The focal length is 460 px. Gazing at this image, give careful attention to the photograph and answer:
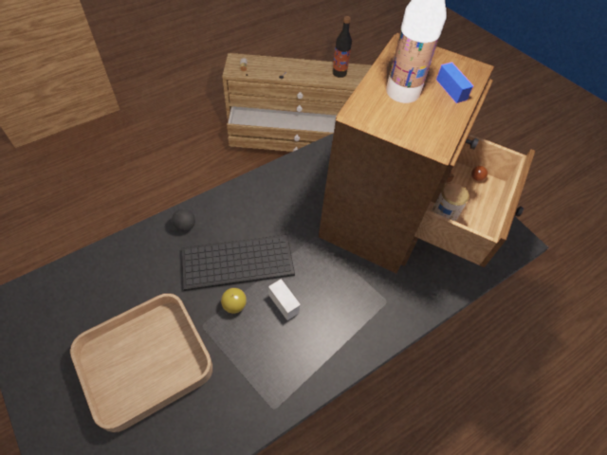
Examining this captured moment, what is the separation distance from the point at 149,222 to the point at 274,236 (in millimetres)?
370

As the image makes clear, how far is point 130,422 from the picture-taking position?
1027mm

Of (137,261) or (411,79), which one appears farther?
(137,261)

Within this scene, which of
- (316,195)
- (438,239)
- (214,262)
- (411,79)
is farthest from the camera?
(316,195)

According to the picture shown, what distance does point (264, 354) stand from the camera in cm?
115.3

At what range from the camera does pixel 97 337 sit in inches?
45.32

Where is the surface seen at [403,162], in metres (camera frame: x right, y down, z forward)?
(0.209, -0.136, 0.964)

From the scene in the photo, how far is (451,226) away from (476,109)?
0.878 ft

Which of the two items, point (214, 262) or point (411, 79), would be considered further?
point (214, 262)

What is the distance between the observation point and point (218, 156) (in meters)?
2.593

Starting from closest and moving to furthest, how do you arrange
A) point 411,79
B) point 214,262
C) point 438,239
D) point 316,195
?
point 411,79 < point 438,239 < point 214,262 < point 316,195

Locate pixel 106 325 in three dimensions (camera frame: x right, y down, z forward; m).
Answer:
(-0.484, 0.241, 1.135)

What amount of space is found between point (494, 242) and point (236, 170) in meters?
1.734

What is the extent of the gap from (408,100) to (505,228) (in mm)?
360

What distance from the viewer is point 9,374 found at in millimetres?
1095

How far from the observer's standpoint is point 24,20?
211.2cm

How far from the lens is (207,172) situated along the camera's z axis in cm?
252.8

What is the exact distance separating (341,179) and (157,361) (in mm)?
629

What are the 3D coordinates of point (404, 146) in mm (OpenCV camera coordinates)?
(204, -164, 934)

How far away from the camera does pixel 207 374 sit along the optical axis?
1.085 m

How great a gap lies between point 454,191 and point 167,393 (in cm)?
83.2

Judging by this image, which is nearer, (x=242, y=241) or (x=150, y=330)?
(x=150, y=330)

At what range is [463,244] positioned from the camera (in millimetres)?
1106
